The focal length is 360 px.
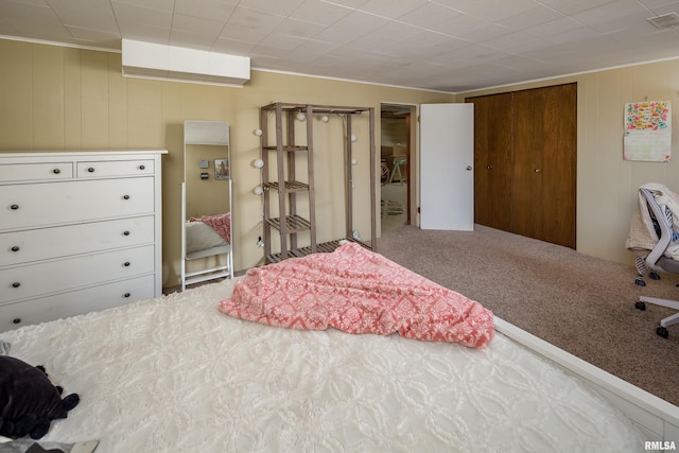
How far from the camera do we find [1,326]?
2340mm

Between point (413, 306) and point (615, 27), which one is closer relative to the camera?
point (413, 306)

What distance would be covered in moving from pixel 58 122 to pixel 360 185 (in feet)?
10.1

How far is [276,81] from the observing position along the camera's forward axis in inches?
150

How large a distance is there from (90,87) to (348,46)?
212 centimetres

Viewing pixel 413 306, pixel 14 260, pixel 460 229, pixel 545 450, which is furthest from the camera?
pixel 460 229

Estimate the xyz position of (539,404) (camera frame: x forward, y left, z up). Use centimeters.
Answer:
(104, -58, -52)

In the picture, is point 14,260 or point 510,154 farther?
point 510,154

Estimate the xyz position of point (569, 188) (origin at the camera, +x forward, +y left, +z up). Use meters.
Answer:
(4.39, -2.82, 0.47)

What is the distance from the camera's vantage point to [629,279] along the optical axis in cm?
342

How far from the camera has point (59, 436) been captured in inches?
38.7

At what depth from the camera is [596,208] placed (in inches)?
161

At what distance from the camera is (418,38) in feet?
9.11

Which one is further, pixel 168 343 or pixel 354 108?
pixel 354 108

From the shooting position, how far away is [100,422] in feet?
3.36

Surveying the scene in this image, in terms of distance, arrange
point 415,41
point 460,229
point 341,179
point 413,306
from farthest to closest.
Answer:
point 460,229, point 341,179, point 415,41, point 413,306

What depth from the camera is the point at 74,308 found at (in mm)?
2574

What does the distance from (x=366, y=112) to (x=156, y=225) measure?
9.42 feet

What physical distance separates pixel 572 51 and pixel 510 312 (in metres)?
2.42

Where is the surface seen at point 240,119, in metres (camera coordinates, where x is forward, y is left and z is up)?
(3.62, 1.00, 1.08)

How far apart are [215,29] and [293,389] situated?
245 cm

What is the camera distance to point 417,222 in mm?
5648

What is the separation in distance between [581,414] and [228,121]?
3490 mm
